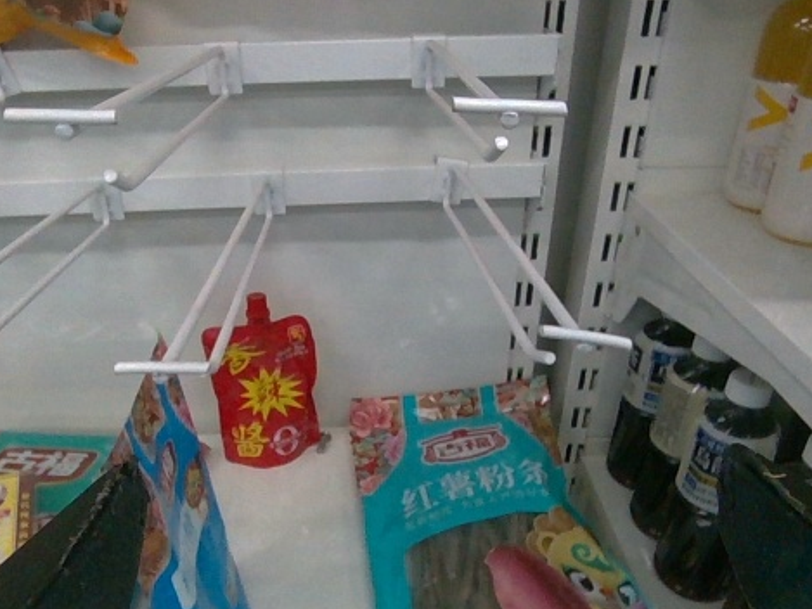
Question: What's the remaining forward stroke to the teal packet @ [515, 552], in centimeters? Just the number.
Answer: 28.1

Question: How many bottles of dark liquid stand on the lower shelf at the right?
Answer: There are three bottles of dark liquid.

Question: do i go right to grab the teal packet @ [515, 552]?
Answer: Yep.

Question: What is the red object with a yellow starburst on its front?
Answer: It is a sauce pouch with a spout and a red cap.

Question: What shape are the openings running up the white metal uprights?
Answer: Narrow upright rectangles

